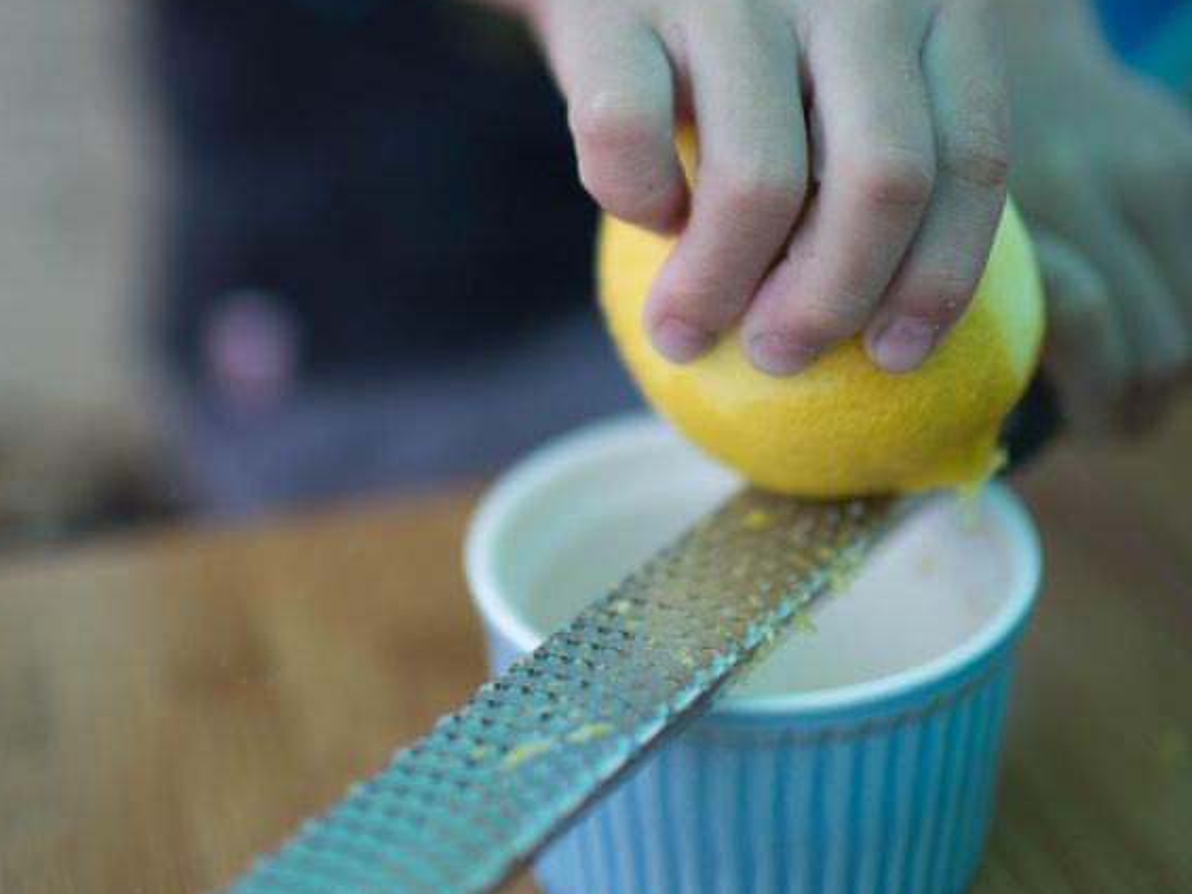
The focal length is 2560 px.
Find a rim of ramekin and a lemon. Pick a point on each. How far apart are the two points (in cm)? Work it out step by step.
Rim of ramekin: pixel (733, 701), depth ≈ 38.5 cm
Lemon: pixel (842, 382), depth ≈ 38.8 cm
Offset across the image ≈ 5.1 cm
Depth offset = 38.8 − 38.5 = 0.3 cm
Total distance = √(offset across the image² + depth offset²) = √(5.1² + 0.3²) = 5.1 cm
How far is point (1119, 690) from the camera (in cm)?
47.1
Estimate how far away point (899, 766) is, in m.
0.391
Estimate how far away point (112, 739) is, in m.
0.463
